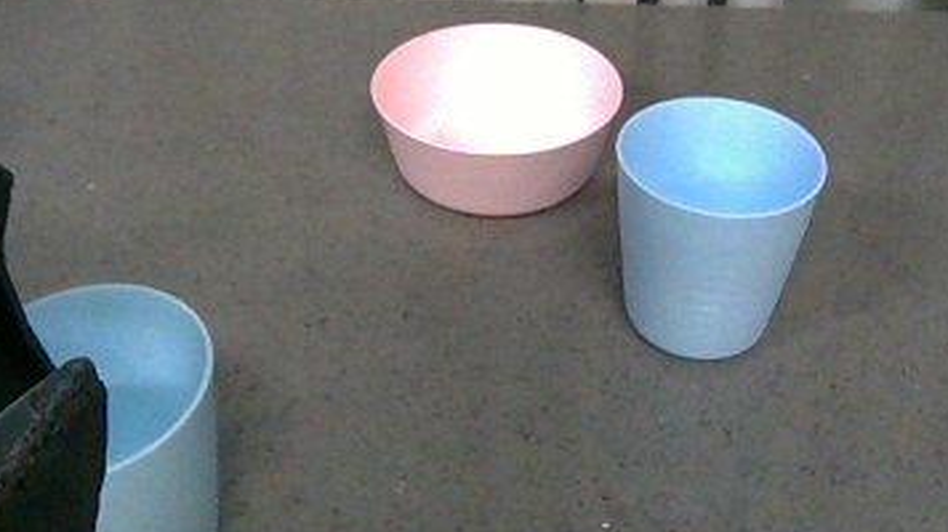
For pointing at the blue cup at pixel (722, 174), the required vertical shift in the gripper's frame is down.
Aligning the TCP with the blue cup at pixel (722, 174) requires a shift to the right.
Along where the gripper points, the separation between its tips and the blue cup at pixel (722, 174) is 29.6 centimeters.
